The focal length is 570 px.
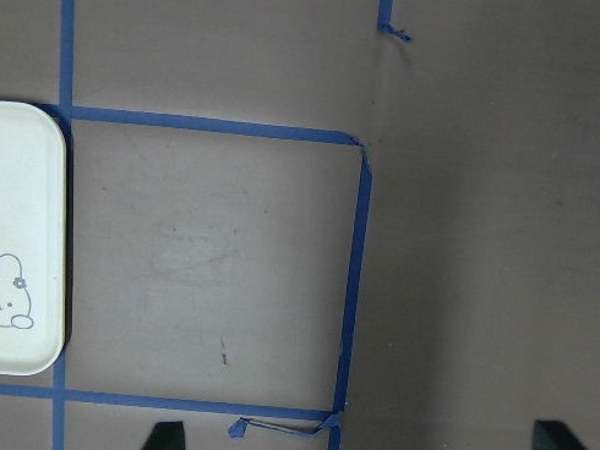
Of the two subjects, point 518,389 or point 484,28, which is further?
point 518,389

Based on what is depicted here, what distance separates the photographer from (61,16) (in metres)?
0.437

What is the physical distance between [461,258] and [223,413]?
9.55 inches

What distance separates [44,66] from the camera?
1.456 feet

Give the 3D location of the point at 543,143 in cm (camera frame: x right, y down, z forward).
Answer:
(19.3, -6.5, 44.6)

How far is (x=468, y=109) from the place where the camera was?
1.452 feet

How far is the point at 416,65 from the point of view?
0.437 m

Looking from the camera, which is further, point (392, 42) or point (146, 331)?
point (146, 331)

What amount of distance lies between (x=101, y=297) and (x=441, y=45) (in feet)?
1.117

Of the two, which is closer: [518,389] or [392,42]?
[392,42]

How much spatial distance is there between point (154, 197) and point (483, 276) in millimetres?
276

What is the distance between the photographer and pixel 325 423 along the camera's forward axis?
49.2cm

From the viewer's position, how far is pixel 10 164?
0.456m

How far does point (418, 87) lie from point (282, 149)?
117 mm

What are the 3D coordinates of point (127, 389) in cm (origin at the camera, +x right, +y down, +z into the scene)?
(-14.7, 14.1, 49.0)

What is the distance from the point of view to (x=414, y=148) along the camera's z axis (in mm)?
449

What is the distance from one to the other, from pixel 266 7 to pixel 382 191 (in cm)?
16.7

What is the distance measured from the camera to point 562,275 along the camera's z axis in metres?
0.465

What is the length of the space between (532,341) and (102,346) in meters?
0.364

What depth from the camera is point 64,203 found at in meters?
0.459

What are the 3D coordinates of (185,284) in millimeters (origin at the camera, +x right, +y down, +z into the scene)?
(-94, 49, 473)
